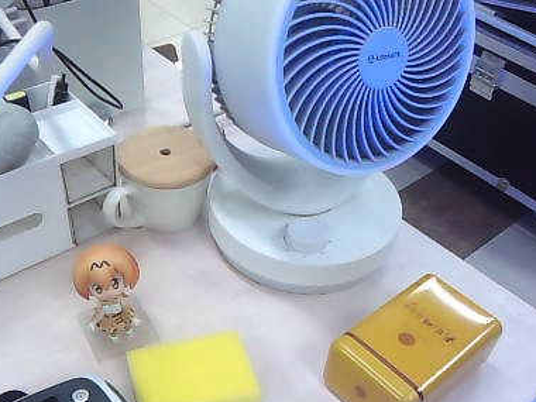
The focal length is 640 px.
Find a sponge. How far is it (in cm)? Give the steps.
Position in the image: (198, 380)
Edge pixels: (135, 392), (251, 371)
Apparent span = √((251 − 135)² + (392 − 371)²) = 118 px
Real span ≈ 9.9 cm
Distance from the camera = focal length × real span ÷ apparent span = 640 × 9.9 ÷ 118 = 53.7 cm
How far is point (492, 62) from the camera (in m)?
1.769
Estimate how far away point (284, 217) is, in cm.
64.8
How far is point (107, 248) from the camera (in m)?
0.546
